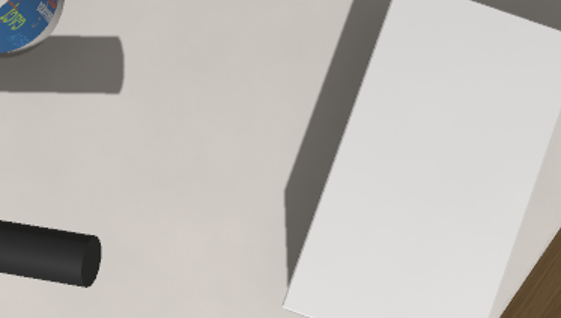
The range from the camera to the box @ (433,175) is seventy-three centimetres.
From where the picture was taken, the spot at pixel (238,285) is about eighty centimetres away.
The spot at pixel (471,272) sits seventy-two centimetres from the camera.
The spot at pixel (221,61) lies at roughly eighty-two centimetres from the camera.
